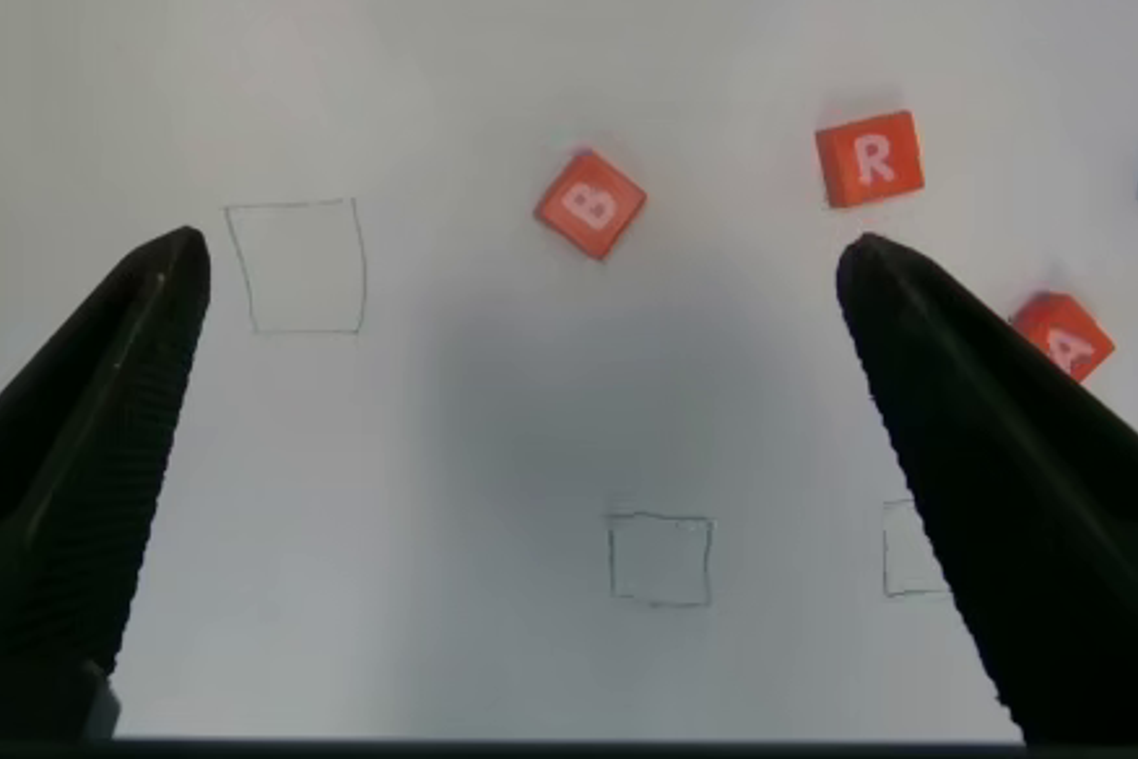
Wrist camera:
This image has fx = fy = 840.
Exceeds 50mm in width: the orange block @ [869, 149]?
(A) No
(B) Yes
Answer:
(A)
What is the depth value of the orange block @ [869, 149]?
(A) 303mm
(B) 72mm
(C) 148mm
Answer:
(A)
